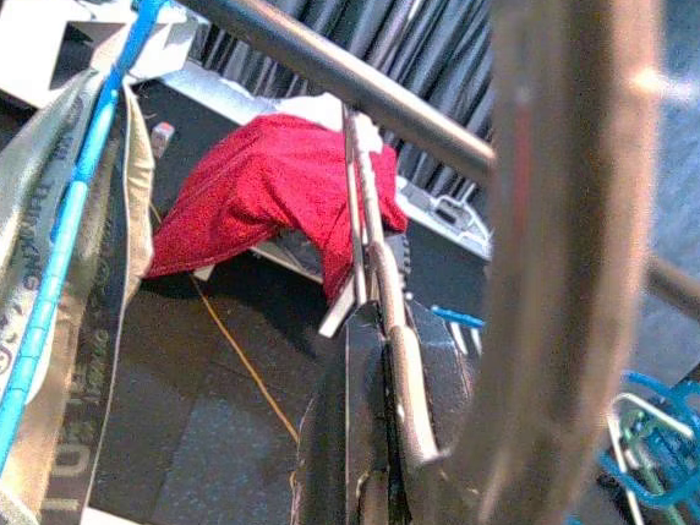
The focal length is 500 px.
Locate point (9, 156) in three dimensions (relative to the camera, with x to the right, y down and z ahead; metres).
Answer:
(-0.115, -0.036, 0.164)

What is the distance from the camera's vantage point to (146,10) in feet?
0.474

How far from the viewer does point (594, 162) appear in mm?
51

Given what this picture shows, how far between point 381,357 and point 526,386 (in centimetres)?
2.6

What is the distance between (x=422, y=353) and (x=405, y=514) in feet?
0.074

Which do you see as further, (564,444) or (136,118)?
(136,118)

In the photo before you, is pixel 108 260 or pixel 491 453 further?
pixel 108 260

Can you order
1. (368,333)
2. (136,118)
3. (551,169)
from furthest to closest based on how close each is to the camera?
(136,118)
(368,333)
(551,169)

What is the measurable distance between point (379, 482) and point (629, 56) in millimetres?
59

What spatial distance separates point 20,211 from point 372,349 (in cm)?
14.1

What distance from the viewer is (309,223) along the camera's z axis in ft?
4.288

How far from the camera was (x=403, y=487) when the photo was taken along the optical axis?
0.211ft

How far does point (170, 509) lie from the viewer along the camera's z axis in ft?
3.102

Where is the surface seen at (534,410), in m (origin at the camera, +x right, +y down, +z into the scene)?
(0.020, 0.016, 0.055)

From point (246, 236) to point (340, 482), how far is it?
126.2cm

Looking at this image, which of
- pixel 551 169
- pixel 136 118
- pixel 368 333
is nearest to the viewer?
pixel 551 169

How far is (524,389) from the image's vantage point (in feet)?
0.179

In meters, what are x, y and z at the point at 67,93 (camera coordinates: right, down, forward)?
(-0.103, -0.061, 0.177)

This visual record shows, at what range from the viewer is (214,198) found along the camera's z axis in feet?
4.370

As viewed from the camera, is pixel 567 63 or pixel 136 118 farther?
pixel 136 118

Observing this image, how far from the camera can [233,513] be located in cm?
100.3

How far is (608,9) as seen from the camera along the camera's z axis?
55 millimetres
